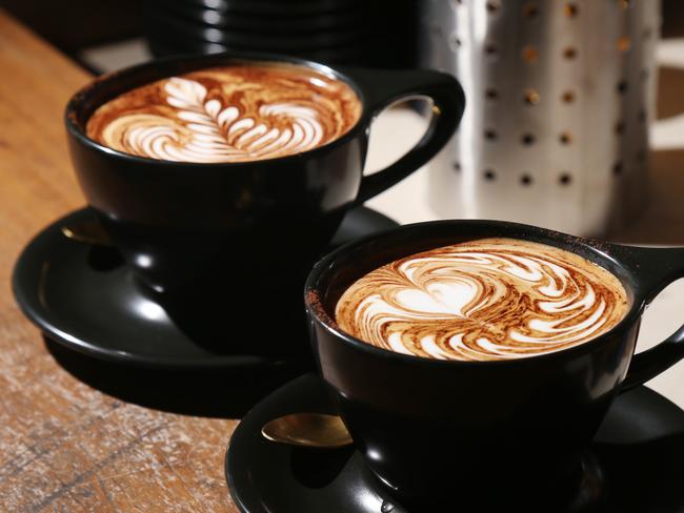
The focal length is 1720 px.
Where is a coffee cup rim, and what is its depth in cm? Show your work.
Pixel: (494, 226)
Edges: (304, 292), (636, 283)
Size in the image = √((636 - 304)² + (292 - 283)²) = 332 px
Actual size ≈ 9.5 cm
Depth = focal length · actual size / size in the image = 1720 · 9.5 / 332 = 49.2 cm
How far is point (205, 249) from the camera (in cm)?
57.1
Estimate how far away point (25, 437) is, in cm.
56.4
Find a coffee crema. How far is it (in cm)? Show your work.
Pixel: (483, 302)
Edges: (336, 308), (626, 295)
Size in the image = √((626 - 336)² + (308 - 295)²) = 290 px
Actual size ≈ 8.5 cm
Depth = focal length · actual size / size in the image = 1720 · 8.5 / 290 = 50.4 cm
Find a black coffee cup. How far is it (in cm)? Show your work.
Pixel: (242, 196)
Edges: (100, 218), (454, 129)
Size in the image = √((454 - 100)² + (218 - 129)²) = 365 px
Actual size ≈ 12.2 cm
Depth = focal length · actual size / size in the image = 1720 · 12.2 / 365 = 57.5 cm
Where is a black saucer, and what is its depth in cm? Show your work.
Pixel: (120, 305)
Edges: (16, 295), (391, 226)
Size in the image = √((391 - 16)² + (295 - 226)²) = 381 px
Actual size ≈ 13.5 cm
Depth = focal length · actual size / size in the image = 1720 · 13.5 / 381 = 60.9 cm
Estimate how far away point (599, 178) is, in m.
0.684
